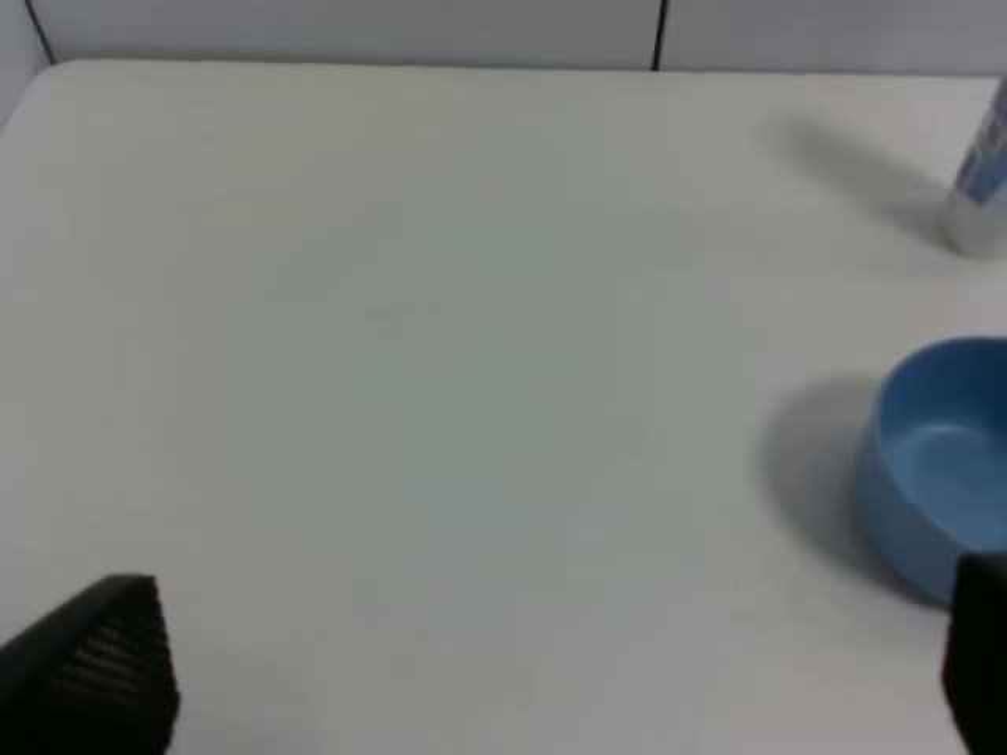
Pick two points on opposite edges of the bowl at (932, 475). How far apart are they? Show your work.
Actual size ≈ 10.9 cm
Opposite edges: (931, 345), (931, 598)
Size in the image = 598 - 345 = 253 px
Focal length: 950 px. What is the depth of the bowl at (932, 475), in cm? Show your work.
Depth = focal length * actual size / size in the image = 950 * 10.9 / 253 = 40.9 cm
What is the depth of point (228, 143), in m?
0.583
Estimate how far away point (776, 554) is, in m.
0.408
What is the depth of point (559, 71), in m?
0.644
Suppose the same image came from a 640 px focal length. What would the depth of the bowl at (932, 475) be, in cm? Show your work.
Depth = focal length * actual size / size in the image = 640 * 10.9 / 253 = 27.6 cm
